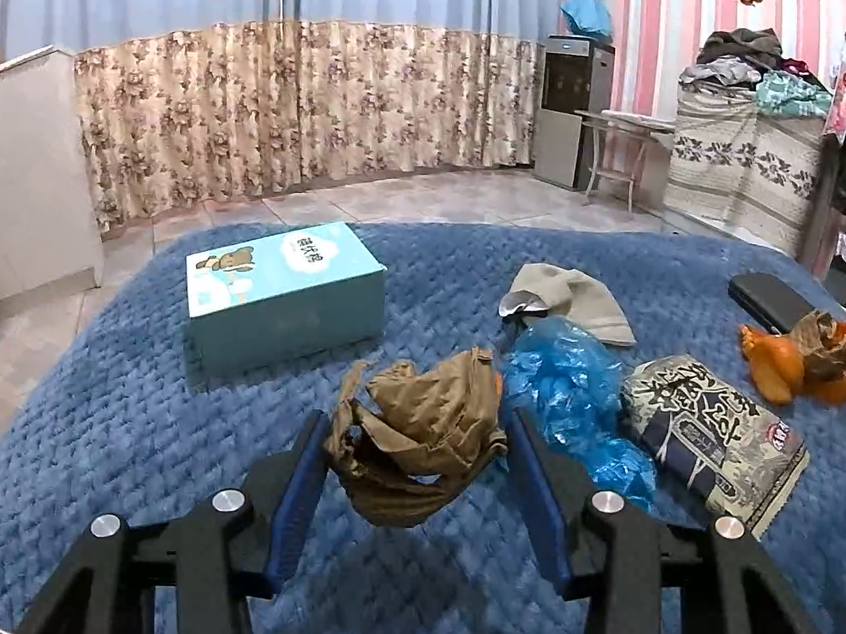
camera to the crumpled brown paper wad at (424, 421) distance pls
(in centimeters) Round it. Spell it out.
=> Ten centimetres
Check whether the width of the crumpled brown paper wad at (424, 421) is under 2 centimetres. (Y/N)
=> N
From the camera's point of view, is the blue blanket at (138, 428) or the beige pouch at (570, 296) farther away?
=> The beige pouch
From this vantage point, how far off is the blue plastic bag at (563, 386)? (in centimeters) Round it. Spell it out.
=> Seventeen centimetres
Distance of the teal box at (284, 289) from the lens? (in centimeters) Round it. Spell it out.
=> Twenty-two centimetres
